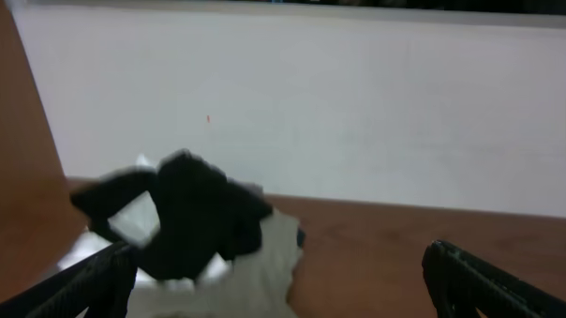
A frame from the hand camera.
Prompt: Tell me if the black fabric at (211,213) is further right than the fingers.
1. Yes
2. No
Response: 2

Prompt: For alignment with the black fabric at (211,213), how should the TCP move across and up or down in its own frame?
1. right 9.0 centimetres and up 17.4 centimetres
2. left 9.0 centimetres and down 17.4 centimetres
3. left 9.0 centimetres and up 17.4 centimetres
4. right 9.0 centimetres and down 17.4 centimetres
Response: 2

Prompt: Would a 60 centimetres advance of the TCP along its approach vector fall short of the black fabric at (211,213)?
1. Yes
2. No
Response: 2

